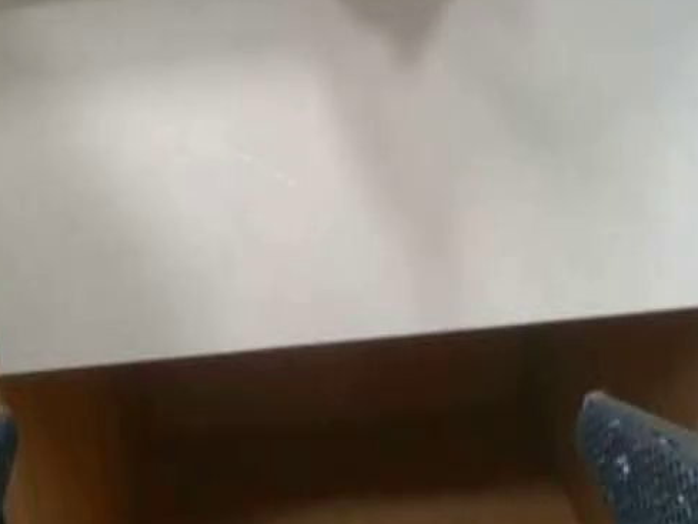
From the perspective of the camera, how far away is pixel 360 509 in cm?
60.7

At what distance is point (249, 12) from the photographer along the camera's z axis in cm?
30.4

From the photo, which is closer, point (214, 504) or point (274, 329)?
point (274, 329)

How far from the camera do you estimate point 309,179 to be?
0.325 metres

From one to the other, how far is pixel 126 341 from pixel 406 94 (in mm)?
159

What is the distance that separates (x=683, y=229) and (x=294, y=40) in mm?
189

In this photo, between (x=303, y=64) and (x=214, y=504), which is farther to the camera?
(x=214, y=504)

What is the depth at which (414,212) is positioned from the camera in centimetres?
33.4

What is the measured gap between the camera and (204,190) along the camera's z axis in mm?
322

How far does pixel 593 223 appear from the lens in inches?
13.49

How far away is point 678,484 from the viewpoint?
0.104m

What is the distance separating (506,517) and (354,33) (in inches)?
15.34

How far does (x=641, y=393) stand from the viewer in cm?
46.8

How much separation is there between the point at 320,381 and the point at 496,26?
16.83 inches

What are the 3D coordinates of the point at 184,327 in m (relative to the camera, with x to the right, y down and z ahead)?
(-0.081, 0.024, 0.338)

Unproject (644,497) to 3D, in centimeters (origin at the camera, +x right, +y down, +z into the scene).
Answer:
(4.4, 2.7, 11.1)

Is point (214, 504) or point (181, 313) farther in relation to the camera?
point (214, 504)

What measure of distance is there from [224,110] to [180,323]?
8.1cm

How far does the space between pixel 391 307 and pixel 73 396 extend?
24.2cm

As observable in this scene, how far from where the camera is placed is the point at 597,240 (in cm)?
34.5

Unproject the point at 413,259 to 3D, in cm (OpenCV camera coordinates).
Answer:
(2.9, 0.0, 33.9)
